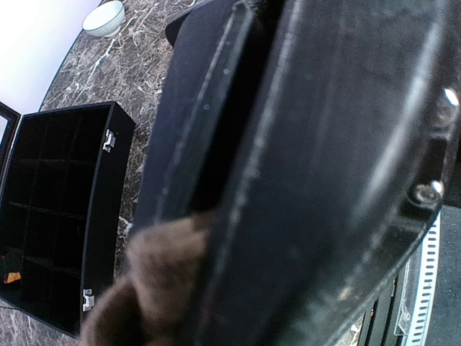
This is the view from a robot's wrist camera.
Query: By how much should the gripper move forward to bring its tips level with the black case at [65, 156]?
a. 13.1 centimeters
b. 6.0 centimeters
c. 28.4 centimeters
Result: c
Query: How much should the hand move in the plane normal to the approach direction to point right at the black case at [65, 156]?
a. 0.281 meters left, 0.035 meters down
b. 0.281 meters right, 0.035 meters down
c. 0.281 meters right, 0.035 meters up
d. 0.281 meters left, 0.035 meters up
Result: a
